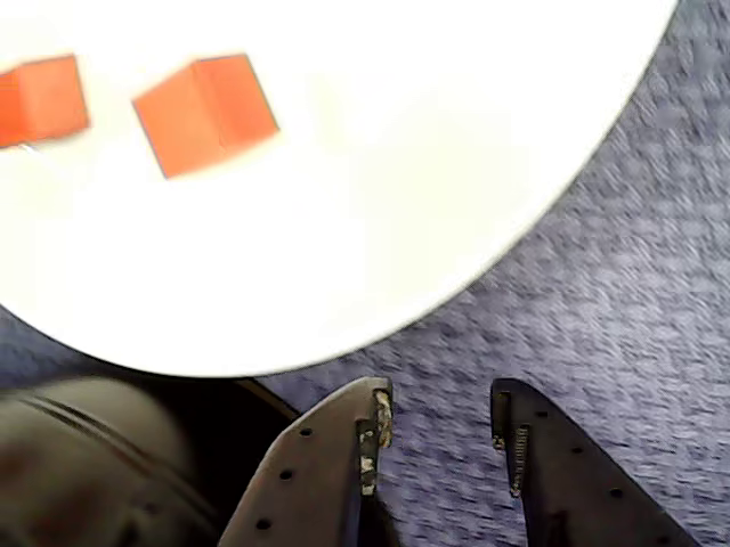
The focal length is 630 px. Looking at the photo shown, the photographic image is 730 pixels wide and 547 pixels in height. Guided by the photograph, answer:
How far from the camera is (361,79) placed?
14.3cm

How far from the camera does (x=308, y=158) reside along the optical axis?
0.151m

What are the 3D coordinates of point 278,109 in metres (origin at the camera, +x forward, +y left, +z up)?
(0.151, 0.033, 0.040)

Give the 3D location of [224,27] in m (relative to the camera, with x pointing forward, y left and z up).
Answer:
(0.150, 0.050, 0.065)

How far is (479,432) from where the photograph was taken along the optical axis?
0.161 meters

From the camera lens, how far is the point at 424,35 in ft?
0.437

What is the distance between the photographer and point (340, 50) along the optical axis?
0.143 metres

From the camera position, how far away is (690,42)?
0.376 ft

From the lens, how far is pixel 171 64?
6.18 inches

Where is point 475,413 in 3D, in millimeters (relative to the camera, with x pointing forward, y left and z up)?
(160, -17, -37)

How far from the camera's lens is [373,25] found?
13.8 centimetres

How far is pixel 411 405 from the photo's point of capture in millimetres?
167

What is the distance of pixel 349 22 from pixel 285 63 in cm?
2.0
